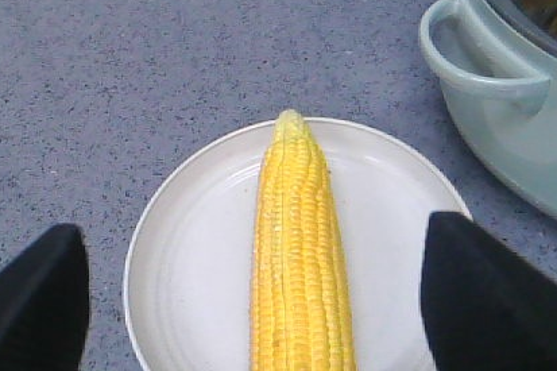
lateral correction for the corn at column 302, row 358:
right
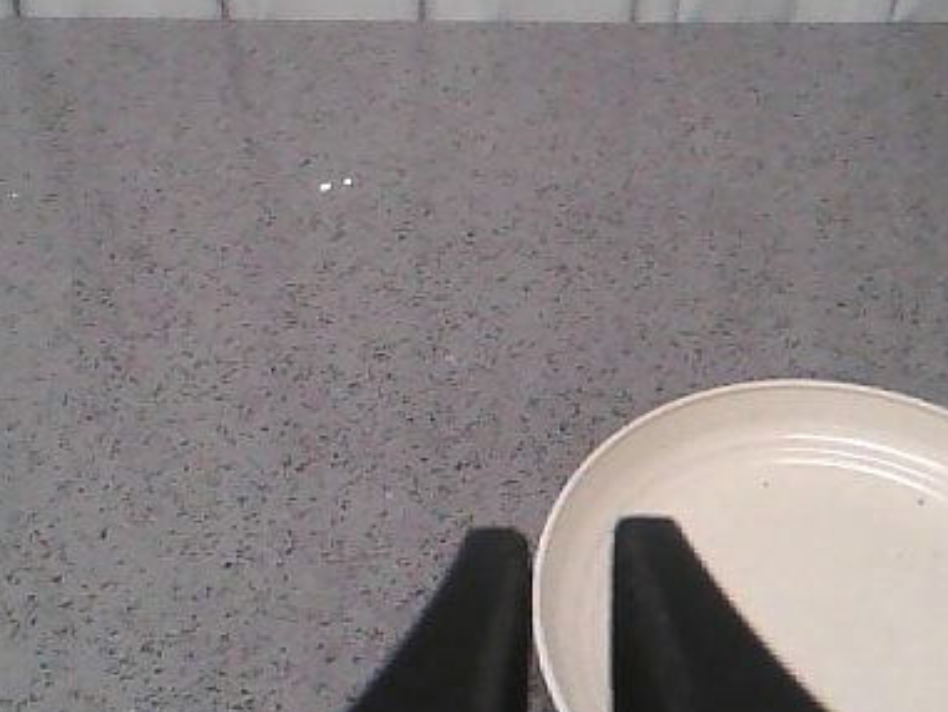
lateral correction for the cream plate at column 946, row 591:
right
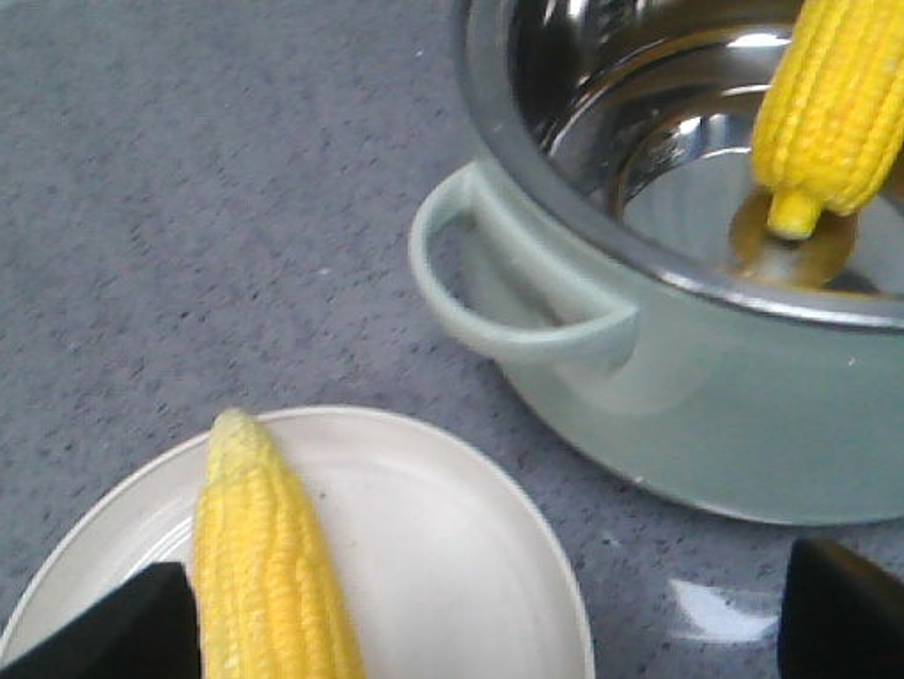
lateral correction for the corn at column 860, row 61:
right
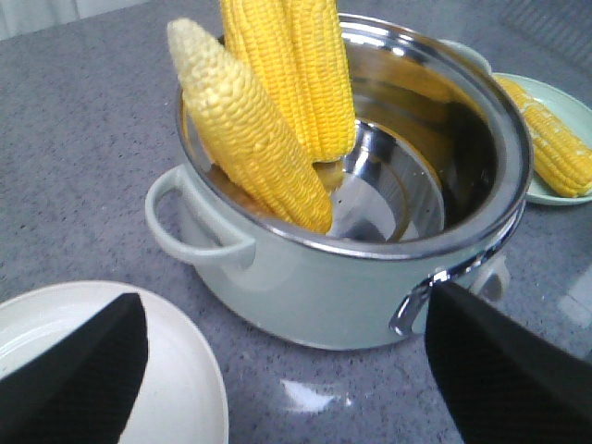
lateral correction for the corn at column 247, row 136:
left
